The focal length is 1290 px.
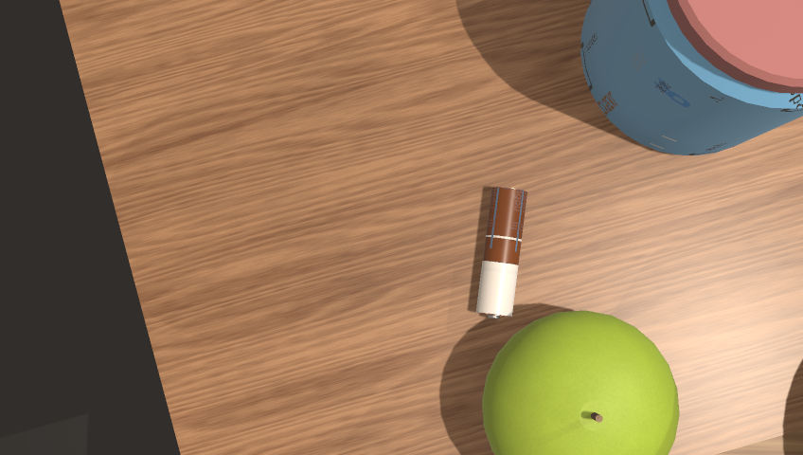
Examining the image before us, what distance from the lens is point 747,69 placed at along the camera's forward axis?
37.0cm

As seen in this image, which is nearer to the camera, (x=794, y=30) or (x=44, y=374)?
(x=794, y=30)

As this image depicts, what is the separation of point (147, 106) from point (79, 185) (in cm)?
75.8

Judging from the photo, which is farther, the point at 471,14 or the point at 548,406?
the point at 471,14

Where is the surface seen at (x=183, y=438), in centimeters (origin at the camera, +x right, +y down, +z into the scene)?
(-8.6, 8.3, 51.0)

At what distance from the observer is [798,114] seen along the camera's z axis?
40.6cm

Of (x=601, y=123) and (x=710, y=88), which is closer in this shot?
(x=710, y=88)

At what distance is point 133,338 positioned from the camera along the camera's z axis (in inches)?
48.74

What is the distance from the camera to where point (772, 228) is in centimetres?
51.8

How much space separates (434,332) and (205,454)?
102 millimetres

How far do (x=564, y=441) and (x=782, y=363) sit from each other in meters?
0.119

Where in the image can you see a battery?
(501, 252)

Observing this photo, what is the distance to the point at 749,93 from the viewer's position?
386mm

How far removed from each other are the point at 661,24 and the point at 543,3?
5.47 inches

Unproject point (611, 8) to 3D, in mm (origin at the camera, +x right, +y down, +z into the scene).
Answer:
(73, -76, 446)

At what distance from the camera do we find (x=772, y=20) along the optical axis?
0.369 metres

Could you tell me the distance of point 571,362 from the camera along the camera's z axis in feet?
1.482

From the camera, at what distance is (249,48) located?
0.520 metres
